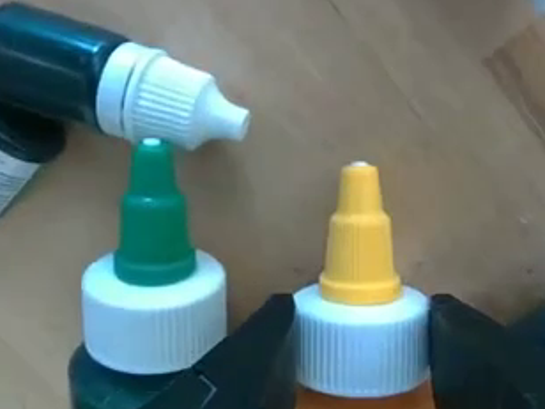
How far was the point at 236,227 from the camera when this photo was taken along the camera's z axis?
12.1 centimetres

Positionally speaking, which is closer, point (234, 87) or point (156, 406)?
point (156, 406)

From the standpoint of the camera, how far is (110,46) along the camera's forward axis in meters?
0.100

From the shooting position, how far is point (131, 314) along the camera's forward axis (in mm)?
95

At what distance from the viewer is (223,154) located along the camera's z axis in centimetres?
11.5

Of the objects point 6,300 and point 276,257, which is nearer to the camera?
point 276,257

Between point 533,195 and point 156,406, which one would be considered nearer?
point 156,406

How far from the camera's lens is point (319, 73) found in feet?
0.348

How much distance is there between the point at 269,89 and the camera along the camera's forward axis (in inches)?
4.30

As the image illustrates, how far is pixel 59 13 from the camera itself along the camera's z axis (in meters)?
0.115

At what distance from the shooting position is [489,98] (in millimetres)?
100

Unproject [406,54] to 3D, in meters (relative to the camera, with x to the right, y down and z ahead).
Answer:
(0.024, -0.027, 0.101)

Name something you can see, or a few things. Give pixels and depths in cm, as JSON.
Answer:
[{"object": "white collar", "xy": [361, 376], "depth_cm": 9.2}, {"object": "green-capped bottle", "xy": [149, 310], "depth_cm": 9.5}]

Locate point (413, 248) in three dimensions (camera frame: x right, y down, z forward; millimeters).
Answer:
(28, 9, 113)

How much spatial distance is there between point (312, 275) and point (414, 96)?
0.042 metres

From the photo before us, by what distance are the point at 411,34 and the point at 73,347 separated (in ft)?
0.344

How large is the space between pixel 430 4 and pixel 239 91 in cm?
3.8

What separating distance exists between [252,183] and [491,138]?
0.047 metres
